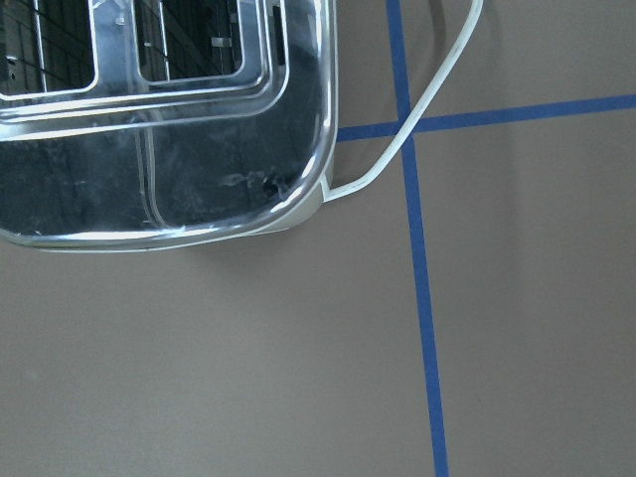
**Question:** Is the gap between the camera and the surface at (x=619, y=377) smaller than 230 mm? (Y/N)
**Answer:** N

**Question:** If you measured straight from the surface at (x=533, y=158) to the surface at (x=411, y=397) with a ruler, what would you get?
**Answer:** Roughly 199 mm

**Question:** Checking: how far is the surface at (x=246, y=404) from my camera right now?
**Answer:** Roughly 352 mm

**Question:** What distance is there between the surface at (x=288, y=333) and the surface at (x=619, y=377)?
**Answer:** Roughly 249 mm

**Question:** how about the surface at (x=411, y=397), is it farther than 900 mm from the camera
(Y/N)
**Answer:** N

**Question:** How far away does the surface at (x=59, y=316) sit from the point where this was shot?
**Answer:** Roughly 353 mm

